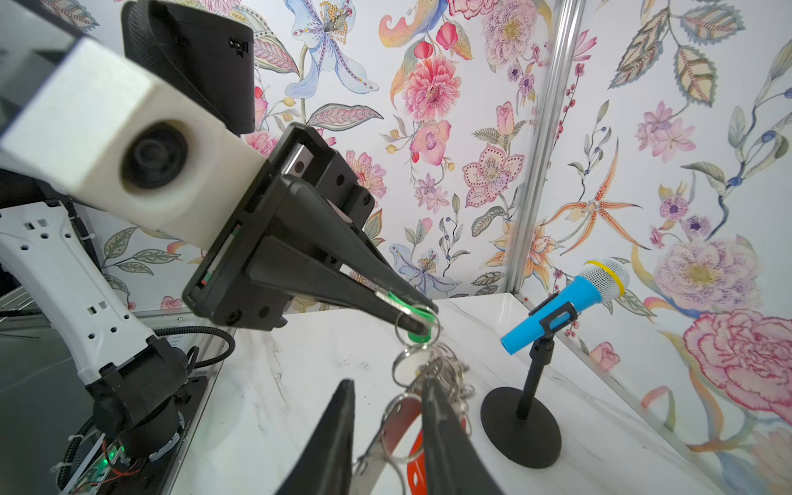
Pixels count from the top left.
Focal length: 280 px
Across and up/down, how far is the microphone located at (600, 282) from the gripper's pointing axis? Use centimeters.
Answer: Aligning the claw with the microphone located at (600, 282) in the tool frame takes 27.1 centimeters right and 11.8 centimeters down.
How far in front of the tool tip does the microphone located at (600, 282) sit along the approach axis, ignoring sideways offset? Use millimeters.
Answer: Close to 218 millimeters.
